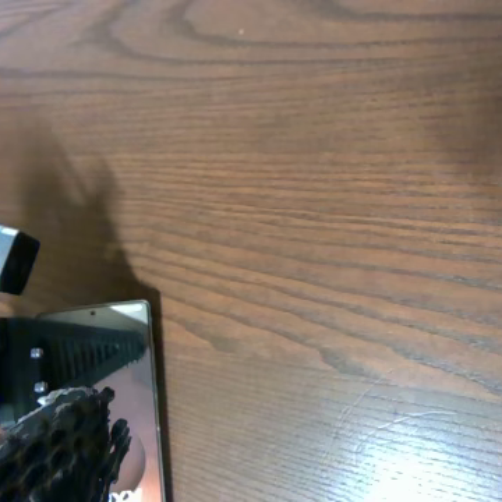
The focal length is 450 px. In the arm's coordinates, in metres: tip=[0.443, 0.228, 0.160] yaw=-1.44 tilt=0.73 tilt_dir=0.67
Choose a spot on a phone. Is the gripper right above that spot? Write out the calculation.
Phone: pixel (128, 403)
Where the gripper would land: (444, 365)
Gap right in the image ≈ -0.226 m
Gap up in the image ≈ -0.036 m
Image right, in the arm's axes = (cos(yaw), sin(yaw)) = (cos(-1.44), sin(-1.44)) = (0.130, -0.991)
Image up, in the arm's axes = (-sin(yaw), cos(yaw)) = (0.991, 0.130)
Move = gap right × image right + gap up × image up = -0.226 × (0.130, -0.991) + (-0.036) × (0.991, 0.130) = (-0.065, 0.219) m
Goal = tip + move = (0.443, 0.228) + (-0.065, 0.219) = (0.378, 0.447) m
Distance to move = √((-0.065)² + 0.219²) = 0.228 m
Lined up (within 0.02 m)? 0.228 ≥ 0.02, so no
